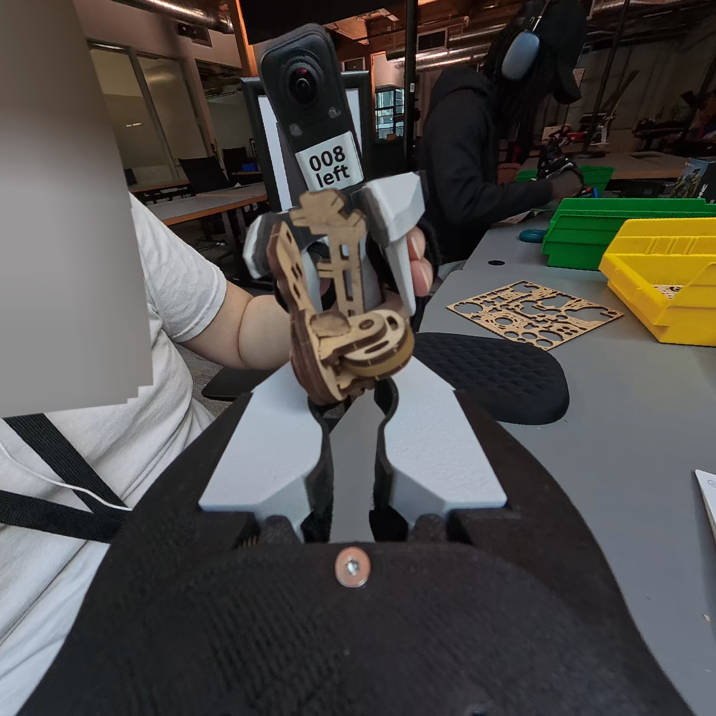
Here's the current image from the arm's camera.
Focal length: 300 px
From the camera's point of view, which is nearer: point (653, 502) or point (486, 32)? point (653, 502)
Which of point (159, 640) and point (565, 226) is at the greater distance from the camera? point (565, 226)
Using depth, how far is point (159, 640) from point (565, 226)? about 28.9 inches
i need the depth for point (652, 365) about 13.2 inches
Distance of point (192, 90) from the lens? about 181.3 inches
Estimate how far from the lens point (232, 258) is. about 127.0 inches
